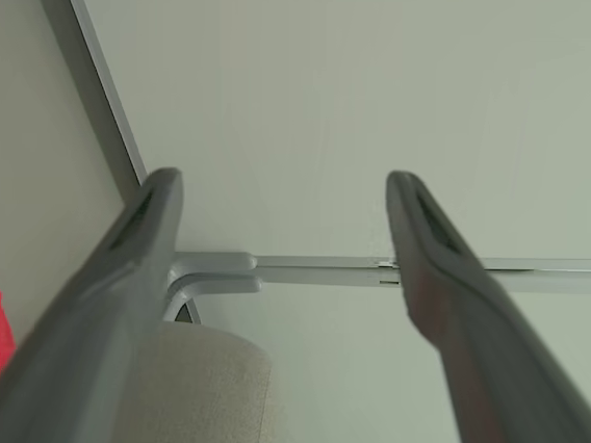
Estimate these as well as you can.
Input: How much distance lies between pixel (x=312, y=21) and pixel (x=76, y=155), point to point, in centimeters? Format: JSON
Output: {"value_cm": 45.4}
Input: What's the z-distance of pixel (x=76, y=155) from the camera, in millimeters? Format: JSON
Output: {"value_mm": 841}
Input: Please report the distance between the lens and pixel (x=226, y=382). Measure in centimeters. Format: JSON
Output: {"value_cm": 71.6}
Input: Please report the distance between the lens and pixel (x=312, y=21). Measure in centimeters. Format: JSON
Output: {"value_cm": 70.5}
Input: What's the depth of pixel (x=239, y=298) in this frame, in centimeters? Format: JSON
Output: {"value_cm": 105.8}
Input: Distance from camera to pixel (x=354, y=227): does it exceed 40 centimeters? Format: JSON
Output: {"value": true}
